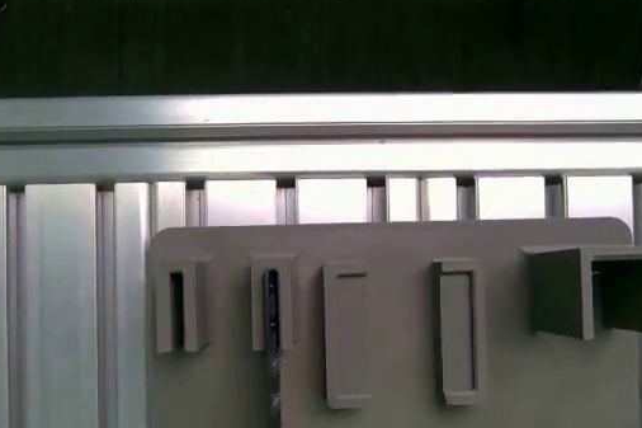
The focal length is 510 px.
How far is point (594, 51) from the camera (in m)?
1.058
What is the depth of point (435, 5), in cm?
105.1
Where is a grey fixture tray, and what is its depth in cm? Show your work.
Position in the image: (458, 356)
Endpoints: (153, 402), (637, 394)
Size in the image = √((637 - 153)² + (402 - 394)²) = 484 px
True size ≈ 20.8 cm
Depth = focal length · true size / size in the image = 510 · 20.8 / 484 = 21.9 cm
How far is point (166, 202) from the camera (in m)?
0.219
